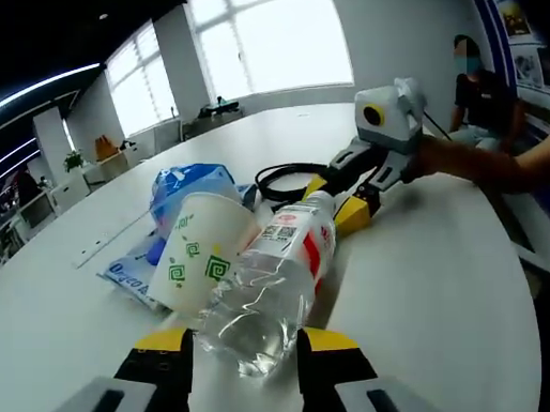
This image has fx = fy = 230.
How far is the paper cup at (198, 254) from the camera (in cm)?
16.3
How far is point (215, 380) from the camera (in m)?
0.130
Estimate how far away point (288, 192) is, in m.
0.301
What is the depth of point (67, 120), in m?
4.375
